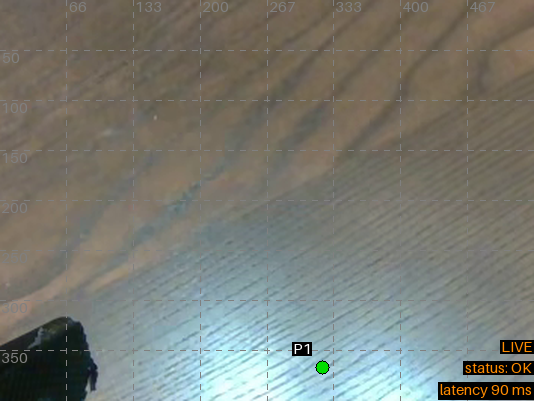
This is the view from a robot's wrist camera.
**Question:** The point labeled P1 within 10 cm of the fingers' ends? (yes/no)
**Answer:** No.

